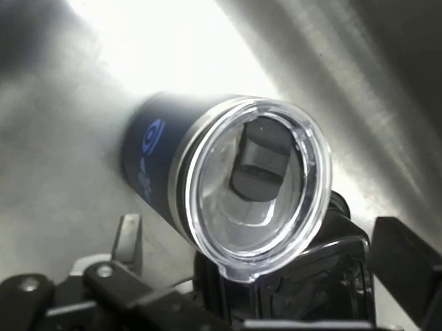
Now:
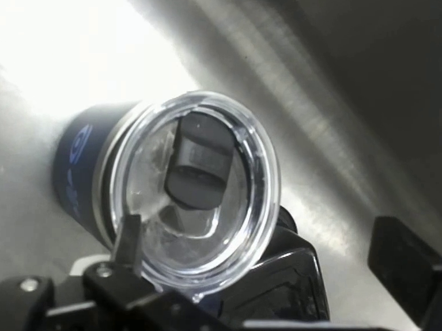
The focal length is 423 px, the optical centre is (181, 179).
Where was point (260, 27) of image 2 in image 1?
[337, 27]
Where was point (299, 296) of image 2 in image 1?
[348, 277]
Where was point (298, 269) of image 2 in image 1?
[350, 253]
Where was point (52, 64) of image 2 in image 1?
[149, 62]
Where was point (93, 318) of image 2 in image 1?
on the gripper
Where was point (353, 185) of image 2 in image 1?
[407, 176]
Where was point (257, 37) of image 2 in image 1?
[333, 35]
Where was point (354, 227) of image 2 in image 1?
[404, 214]
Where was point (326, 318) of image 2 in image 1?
[370, 297]
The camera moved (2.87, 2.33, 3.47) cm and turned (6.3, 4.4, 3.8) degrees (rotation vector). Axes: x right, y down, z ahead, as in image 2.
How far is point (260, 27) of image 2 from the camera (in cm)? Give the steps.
In image 1: (337, 27)
Lens distortion: small
Without the rotation = (337, 27) rotated by (-6.3, -4.4, -3.8) degrees = (288, 72)
Disparity in y = 72 - 27 = 45 px
Pixels from centre = 72 - 179 = -107 px
Depth = (focal length * move down - pixels from centre * move ahead) / disparity = (423 * 2.33 - (-107) * 3.47) / 45 = (985.59 - (-371.29)) / 45 = 1356.88 / 45 = 30.2 cm
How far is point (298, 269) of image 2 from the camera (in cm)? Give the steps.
In image 1: (350, 253)
Lens distortion: small
Without the rotation = (350, 253) rotated by (-6.3, -4.4, -3.8) degrees = (323, 289)
Disparity in x = 323 - 298 = 25 px
Pixels from centre = 323 - 181 = 142 px
Depth = (focal length * move right - pixels from centre * move ahead) / disparity = (423 * 2.87 - 142 * 3.47) / 25 = (1214.01 - 492.74) / 25 = 721.27 / 25 = 28.9 cm
